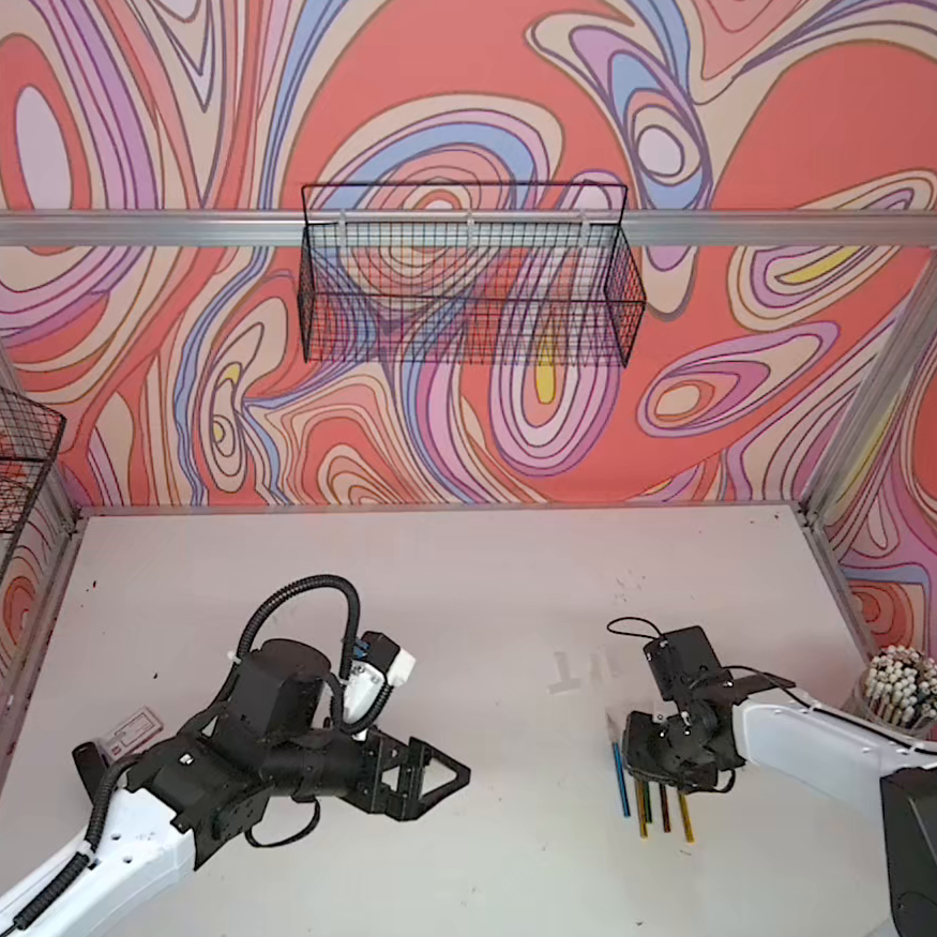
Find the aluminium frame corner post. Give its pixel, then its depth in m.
(64, 502), 1.223 m
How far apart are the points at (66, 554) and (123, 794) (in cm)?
78.5
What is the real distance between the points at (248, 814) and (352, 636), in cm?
16.7
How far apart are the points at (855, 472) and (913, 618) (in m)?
0.255
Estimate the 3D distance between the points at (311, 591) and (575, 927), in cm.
50.8
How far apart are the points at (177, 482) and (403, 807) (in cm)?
77.4
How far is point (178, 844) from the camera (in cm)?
51.1
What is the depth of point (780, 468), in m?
1.231
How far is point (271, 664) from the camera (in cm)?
58.3
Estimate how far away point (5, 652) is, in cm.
109.4
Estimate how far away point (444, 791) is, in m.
0.670
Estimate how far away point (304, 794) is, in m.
0.638
